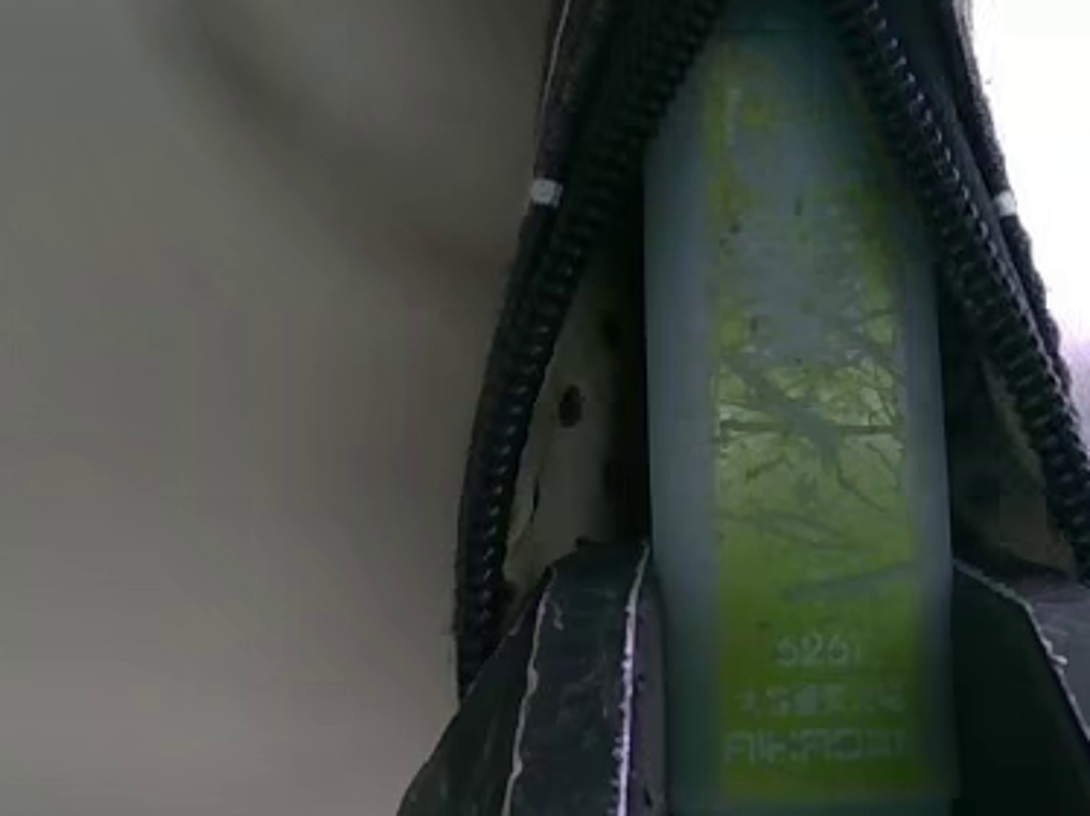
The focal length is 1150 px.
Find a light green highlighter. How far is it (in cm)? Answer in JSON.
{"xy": [791, 450], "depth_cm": 8.9}
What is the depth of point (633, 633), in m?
0.078
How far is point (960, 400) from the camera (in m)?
0.095
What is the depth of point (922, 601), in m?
0.088
